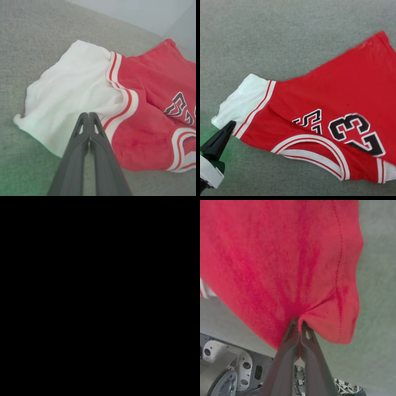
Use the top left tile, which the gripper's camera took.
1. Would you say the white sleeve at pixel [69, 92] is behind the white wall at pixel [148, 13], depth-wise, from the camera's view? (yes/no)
no
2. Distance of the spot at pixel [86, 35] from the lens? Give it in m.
0.214 m
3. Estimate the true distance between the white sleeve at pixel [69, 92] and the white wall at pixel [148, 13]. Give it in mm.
603 mm
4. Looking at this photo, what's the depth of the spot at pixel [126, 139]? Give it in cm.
14.0 cm
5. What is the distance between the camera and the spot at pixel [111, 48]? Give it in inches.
8.8 in
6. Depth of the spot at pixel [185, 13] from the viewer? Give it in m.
0.690 m
